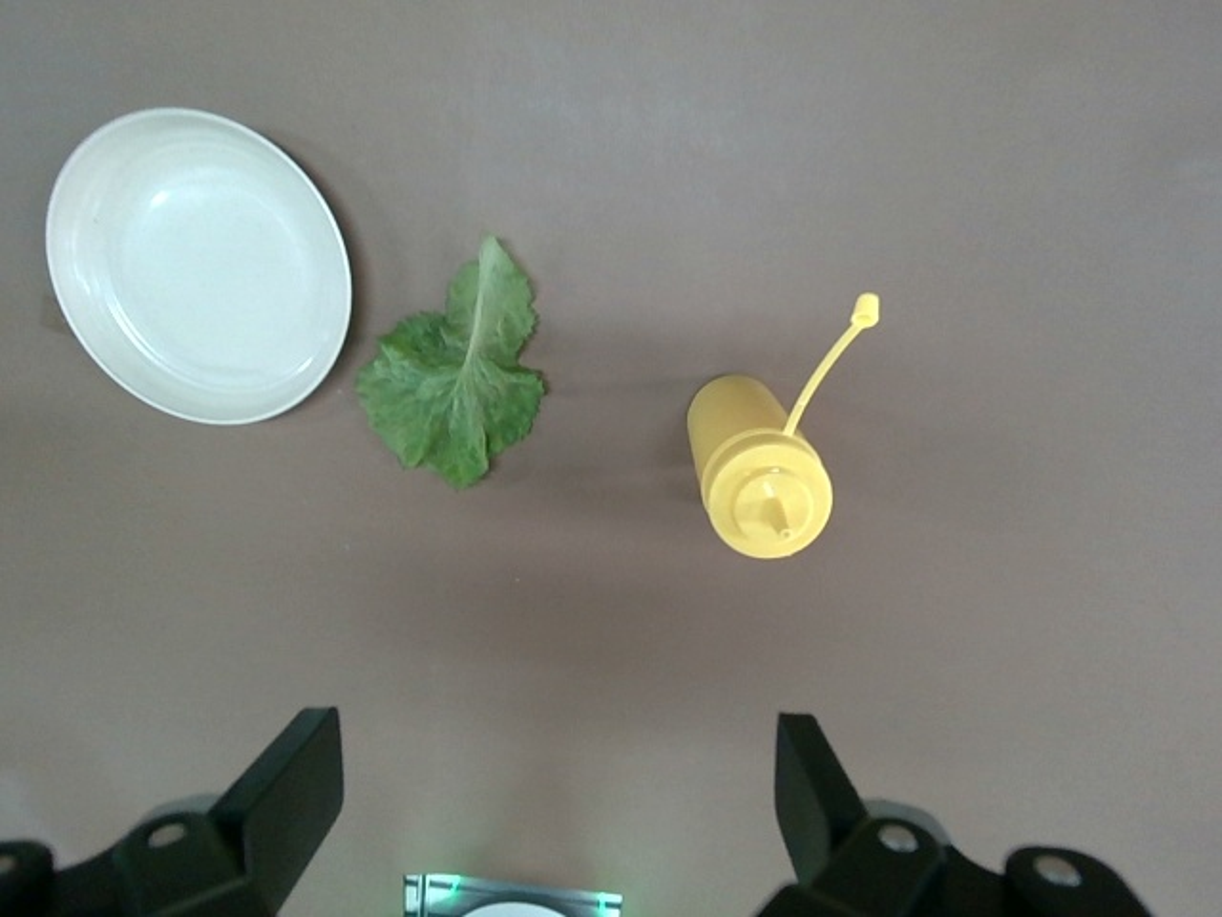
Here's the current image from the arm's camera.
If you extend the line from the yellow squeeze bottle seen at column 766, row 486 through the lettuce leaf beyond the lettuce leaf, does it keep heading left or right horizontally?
Left
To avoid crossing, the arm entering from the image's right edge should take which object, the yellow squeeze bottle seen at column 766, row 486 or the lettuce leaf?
The yellow squeeze bottle
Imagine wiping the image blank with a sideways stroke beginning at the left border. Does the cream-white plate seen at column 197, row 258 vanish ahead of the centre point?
Yes
